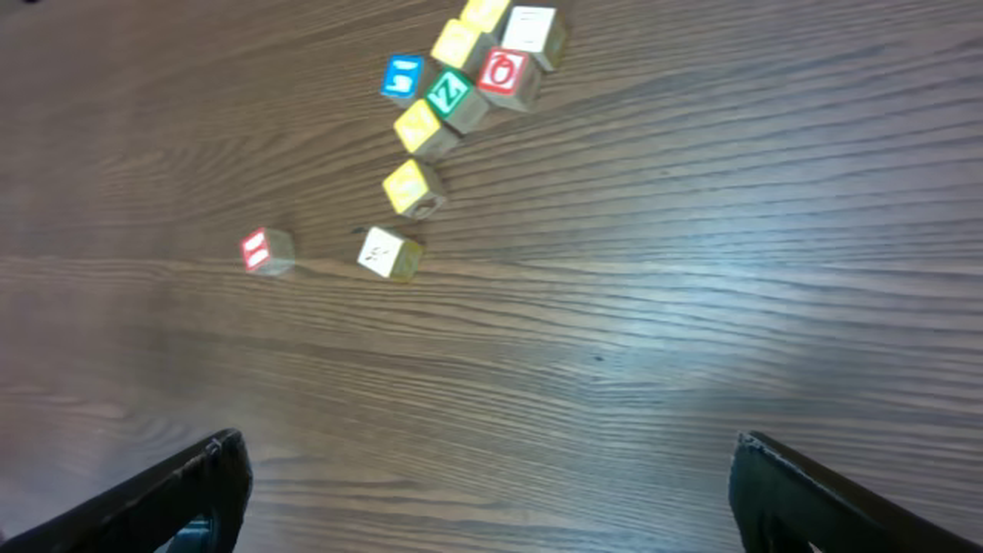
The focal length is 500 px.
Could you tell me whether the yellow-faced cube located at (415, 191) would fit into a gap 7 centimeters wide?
yes
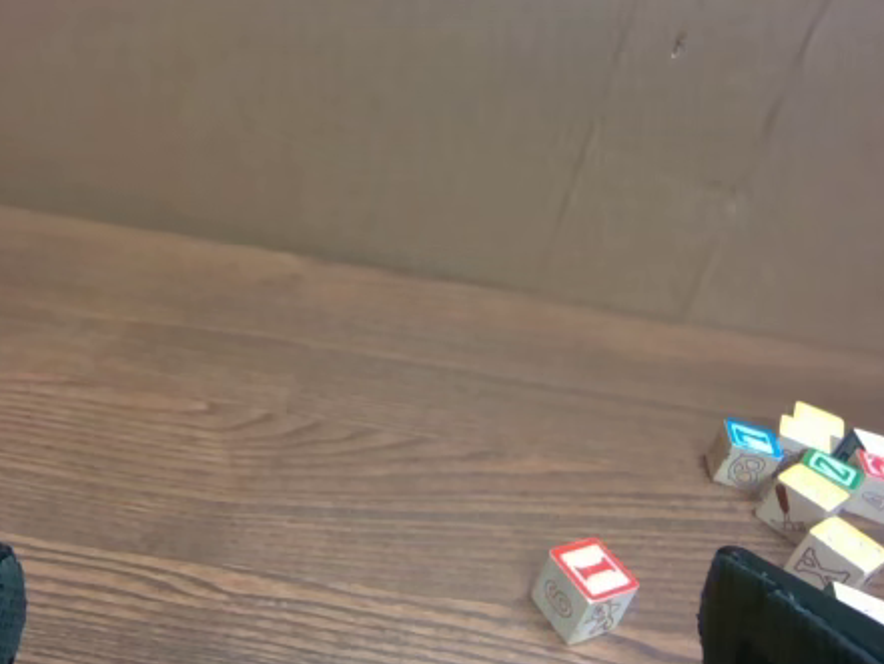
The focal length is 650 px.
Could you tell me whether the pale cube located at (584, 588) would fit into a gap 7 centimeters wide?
yes
